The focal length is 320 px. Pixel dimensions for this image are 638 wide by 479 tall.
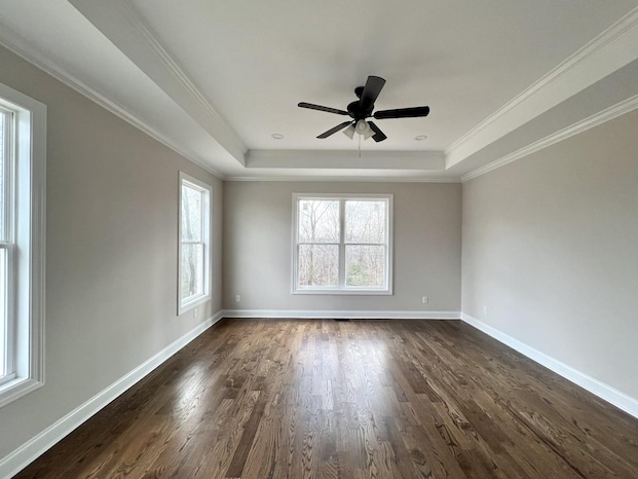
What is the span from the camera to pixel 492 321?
4.58 metres

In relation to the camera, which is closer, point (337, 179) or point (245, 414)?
point (245, 414)

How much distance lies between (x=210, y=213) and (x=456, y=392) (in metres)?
3.99

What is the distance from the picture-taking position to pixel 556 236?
11.1 feet

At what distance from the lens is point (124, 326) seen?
286 cm

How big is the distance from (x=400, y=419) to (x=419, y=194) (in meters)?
3.98

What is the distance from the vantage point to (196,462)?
1926 millimetres

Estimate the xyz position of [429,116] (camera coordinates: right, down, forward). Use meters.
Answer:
(1.22, -1.35, 3.47)

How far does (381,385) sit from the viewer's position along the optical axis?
2.96m

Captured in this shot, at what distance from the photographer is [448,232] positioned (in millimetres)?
5528

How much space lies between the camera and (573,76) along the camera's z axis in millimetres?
2334

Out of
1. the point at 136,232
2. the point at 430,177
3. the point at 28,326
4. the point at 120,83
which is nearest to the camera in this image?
the point at 28,326

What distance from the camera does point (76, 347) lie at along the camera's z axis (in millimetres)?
2288

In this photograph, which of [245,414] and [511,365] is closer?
[245,414]

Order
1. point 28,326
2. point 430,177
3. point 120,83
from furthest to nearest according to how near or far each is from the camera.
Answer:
point 430,177
point 120,83
point 28,326

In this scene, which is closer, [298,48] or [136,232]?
[298,48]

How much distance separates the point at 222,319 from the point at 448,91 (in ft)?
15.3

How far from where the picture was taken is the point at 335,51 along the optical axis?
7.55 feet

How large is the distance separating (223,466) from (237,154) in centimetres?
357

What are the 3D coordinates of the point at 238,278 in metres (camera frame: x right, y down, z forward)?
(-1.40, 0.67, 5.53)

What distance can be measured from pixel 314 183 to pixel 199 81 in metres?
2.99

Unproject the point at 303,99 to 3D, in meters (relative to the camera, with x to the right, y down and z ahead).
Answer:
(-0.15, -1.36, 3.07)

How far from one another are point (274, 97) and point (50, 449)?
10.4 ft
